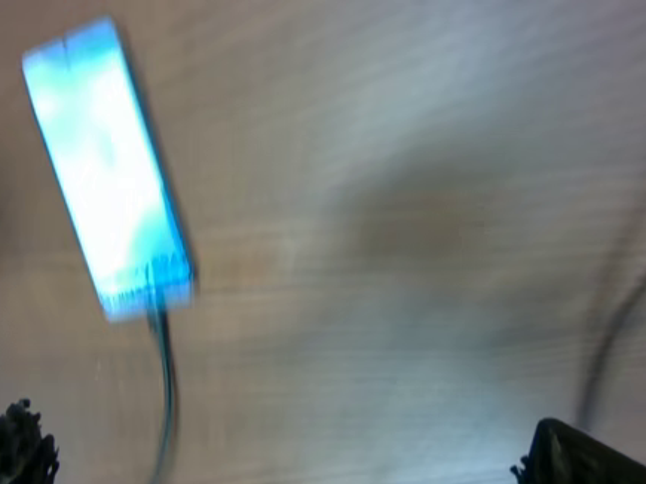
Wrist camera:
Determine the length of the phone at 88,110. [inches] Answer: 7.3in
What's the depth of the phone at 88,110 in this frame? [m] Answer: 0.305m
